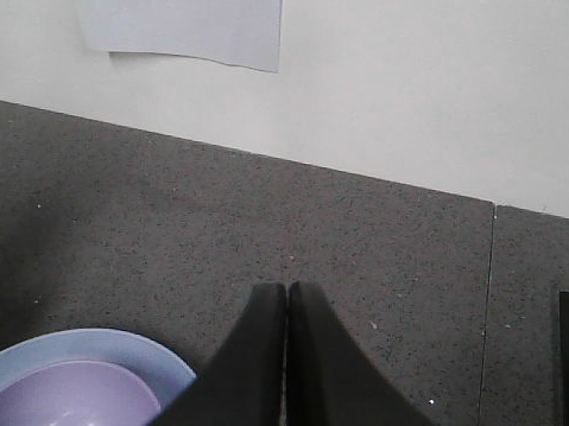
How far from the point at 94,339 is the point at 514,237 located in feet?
1.304

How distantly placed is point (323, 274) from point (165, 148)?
0.259 meters

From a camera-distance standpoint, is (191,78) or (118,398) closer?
(118,398)

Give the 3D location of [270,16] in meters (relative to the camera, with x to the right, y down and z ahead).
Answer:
(-0.013, -0.188, 0.552)

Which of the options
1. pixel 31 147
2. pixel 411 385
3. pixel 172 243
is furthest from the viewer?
pixel 31 147

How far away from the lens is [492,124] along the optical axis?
556 mm

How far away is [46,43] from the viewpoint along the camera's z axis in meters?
0.673

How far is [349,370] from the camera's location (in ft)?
0.278

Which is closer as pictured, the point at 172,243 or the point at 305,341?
the point at 305,341

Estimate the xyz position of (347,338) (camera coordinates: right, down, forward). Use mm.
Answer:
(10, 20, 95)

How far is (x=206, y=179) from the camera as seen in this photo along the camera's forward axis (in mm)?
649

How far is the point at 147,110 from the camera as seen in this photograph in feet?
2.271

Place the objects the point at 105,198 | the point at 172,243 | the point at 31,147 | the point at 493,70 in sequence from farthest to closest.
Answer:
the point at 31,147, the point at 105,198, the point at 172,243, the point at 493,70

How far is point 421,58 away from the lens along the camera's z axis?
0.535m

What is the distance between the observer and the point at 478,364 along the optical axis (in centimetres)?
48.2

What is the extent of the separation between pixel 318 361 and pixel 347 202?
53.8 centimetres

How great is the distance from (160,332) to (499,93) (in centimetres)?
36.7

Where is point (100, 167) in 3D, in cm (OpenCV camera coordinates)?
(-20.6, -5.1, 66.4)

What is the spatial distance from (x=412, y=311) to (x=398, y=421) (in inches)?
18.23

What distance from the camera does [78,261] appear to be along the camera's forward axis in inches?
22.20

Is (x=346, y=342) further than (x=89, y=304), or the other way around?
(x=89, y=304)

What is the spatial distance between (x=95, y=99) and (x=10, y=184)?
14.2 cm

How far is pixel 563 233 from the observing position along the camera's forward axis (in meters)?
0.584
